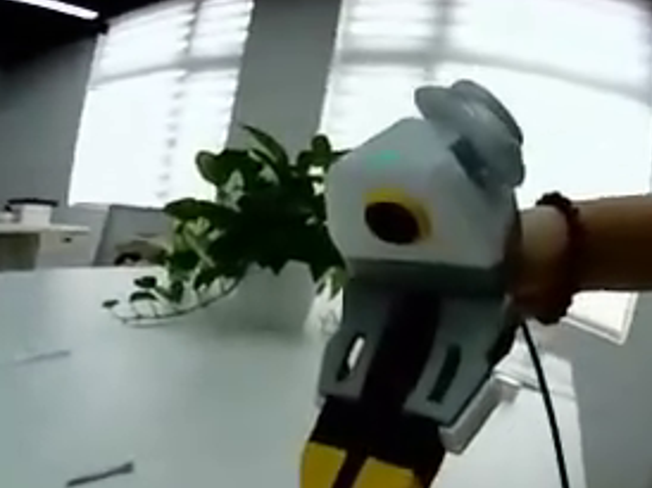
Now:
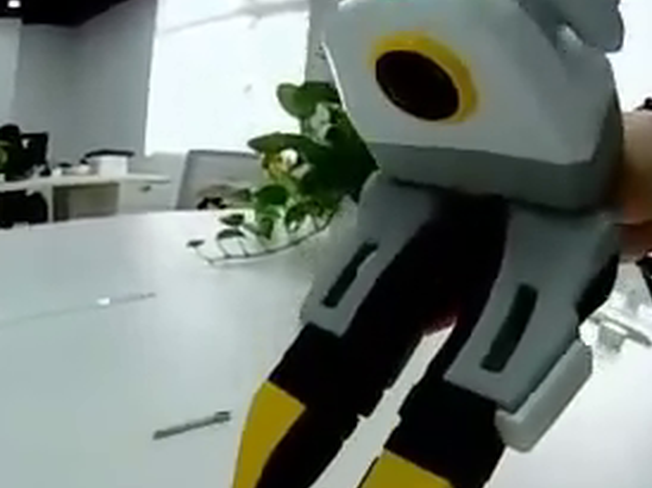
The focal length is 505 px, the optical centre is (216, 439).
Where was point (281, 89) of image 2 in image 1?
[201, 156]
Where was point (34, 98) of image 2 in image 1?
out of view
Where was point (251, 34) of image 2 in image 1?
[179, 89]
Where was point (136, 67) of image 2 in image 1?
[68, 116]
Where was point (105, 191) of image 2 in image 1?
[27, 240]
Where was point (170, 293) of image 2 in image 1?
[86, 352]
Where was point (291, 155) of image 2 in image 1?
[204, 222]
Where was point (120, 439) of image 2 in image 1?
[41, 485]
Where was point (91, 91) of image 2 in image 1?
[22, 137]
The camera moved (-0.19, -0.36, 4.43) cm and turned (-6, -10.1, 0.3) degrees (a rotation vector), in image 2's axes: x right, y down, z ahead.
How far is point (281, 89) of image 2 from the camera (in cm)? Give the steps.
Match in image 1: (201, 156)
Lens distortion: too large to triangulate
Depth by eye ≈ 68.8 cm
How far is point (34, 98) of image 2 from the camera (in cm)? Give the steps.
Match in image 1: out of view, so can't triangulate
Depth by eye ≈ 422.5 cm
